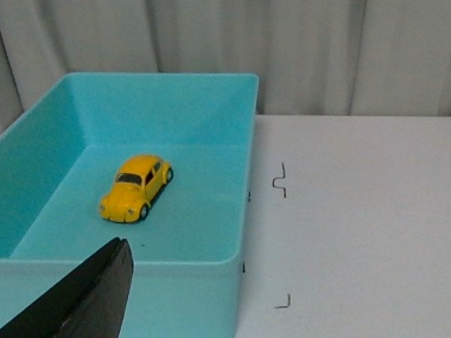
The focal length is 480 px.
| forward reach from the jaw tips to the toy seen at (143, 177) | 0.323m |
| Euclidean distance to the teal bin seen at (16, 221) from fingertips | 0.438m |
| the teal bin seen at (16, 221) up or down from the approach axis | down |
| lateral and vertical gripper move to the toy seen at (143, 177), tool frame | left by 0.140m and down by 0.203m |
